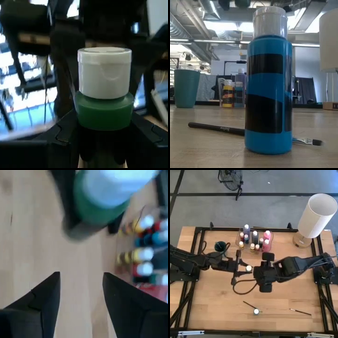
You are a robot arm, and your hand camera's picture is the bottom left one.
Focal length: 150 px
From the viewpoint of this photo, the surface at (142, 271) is 363 millimetres away.
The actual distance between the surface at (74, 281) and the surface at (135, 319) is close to 332 millimetres.
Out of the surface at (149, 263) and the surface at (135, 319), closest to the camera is the surface at (135, 319).
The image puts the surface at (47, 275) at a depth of 368 millimetres.
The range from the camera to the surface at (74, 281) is 393 millimetres.
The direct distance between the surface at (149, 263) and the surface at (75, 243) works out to 187 millimetres.
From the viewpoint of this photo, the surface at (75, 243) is 411 millimetres away.
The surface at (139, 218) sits 411 millimetres from the camera.
